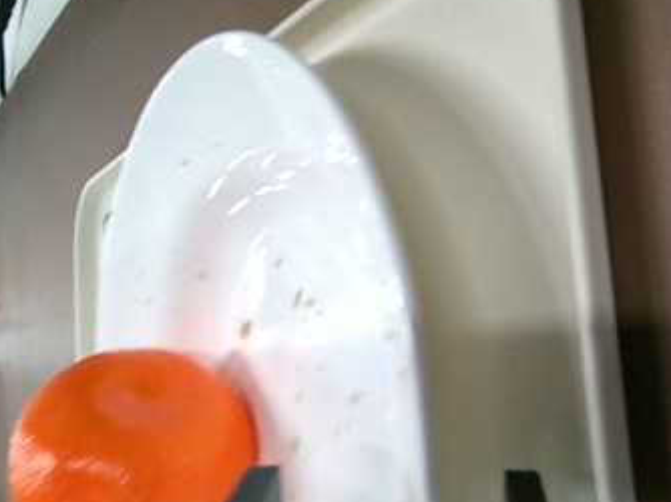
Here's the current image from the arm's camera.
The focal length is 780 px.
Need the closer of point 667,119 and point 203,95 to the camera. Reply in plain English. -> Closer: point 667,119
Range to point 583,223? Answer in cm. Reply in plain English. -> Looks like 14.5cm.
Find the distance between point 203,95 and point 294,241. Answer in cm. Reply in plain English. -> Around 5.4cm, point to point.
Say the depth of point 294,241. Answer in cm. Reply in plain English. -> I'd say 23.7cm.
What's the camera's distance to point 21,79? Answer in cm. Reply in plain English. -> Around 65.9cm.
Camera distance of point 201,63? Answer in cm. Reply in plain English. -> Estimated at 23.9cm.
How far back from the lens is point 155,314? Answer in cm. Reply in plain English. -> Its depth is about 29.6cm.
